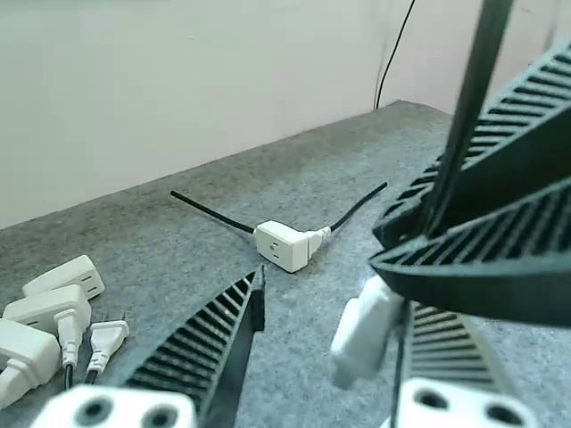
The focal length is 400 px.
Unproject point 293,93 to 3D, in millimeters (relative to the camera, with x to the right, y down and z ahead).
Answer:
(10, -174, 575)

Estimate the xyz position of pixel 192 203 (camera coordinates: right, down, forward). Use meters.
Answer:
(-0.097, -0.011, 0.415)

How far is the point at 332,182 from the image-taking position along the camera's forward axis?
1.524 ft

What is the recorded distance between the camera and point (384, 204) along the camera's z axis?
415 millimetres

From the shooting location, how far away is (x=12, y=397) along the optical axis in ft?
0.743

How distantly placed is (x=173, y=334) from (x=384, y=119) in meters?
0.618

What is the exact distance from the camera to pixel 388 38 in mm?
655

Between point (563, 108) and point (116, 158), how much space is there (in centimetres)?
44.5

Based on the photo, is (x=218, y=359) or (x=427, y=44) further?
(x=427, y=44)

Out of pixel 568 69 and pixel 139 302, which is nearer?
pixel 568 69

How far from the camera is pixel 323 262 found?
0.336 meters

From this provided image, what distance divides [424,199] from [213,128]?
1.476 feet

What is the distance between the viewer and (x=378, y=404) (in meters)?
0.226

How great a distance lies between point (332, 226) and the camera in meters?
0.367

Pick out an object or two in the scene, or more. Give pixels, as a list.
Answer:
- black cord (473, 89)
- white plug (361, 330)

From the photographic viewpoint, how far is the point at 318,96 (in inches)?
23.94

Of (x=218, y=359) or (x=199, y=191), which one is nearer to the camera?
(x=218, y=359)

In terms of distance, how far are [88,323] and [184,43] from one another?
1.044 ft
